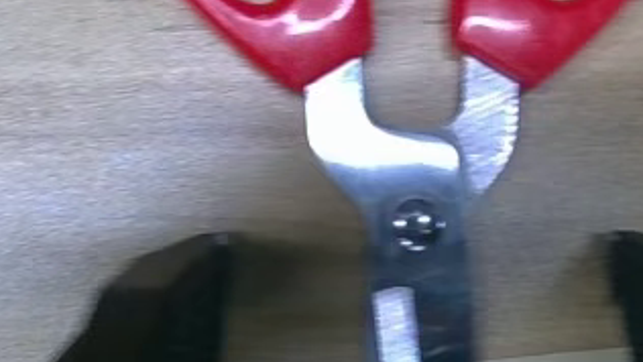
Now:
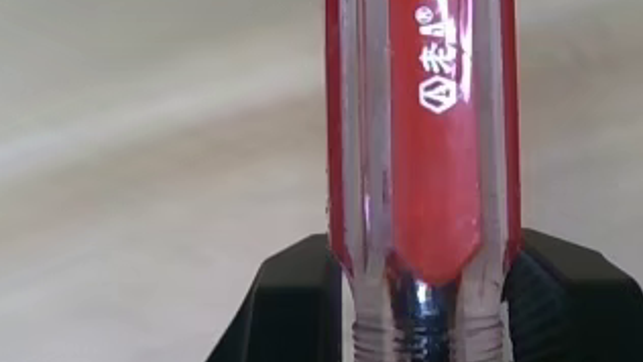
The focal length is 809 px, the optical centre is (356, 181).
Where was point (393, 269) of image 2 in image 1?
moved
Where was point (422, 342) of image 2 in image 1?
moved
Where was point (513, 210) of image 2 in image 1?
moved
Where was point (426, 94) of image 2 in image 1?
out of view
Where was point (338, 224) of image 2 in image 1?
moved
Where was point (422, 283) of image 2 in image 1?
moved
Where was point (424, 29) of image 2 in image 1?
out of view
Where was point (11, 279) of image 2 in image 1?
out of view
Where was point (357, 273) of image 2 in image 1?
moved
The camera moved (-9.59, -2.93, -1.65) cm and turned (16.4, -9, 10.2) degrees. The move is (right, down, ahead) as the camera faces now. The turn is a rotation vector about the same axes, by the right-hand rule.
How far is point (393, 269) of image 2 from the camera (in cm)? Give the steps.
Same point in image 1: it moved, so can't triangulate
Estimated depth ~ 8.9 cm
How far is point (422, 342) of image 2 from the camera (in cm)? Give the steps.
Same point in image 1: it moved, so can't triangulate
Estimated depth ~ 8.8 cm
